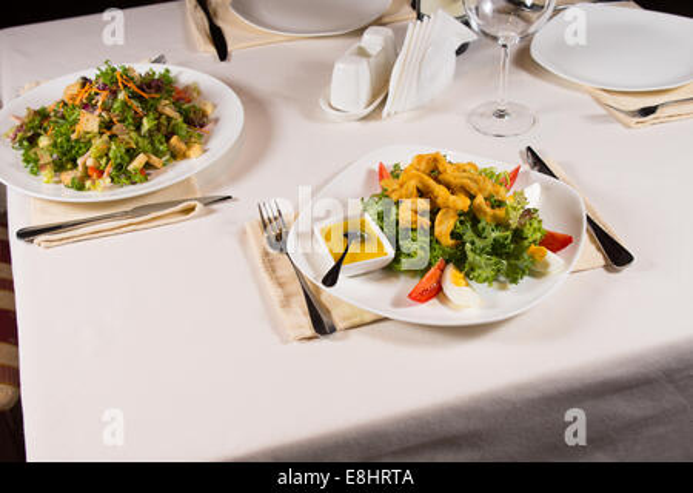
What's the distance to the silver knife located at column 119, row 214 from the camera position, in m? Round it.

1.09 metres

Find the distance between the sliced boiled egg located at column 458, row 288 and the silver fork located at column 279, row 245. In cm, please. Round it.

19 centimetres

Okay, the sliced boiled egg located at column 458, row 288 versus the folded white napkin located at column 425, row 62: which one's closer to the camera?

The sliced boiled egg

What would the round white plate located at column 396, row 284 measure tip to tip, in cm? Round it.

27 centimetres

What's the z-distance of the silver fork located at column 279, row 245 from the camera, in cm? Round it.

103 centimetres

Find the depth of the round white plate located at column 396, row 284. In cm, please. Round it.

97 centimetres

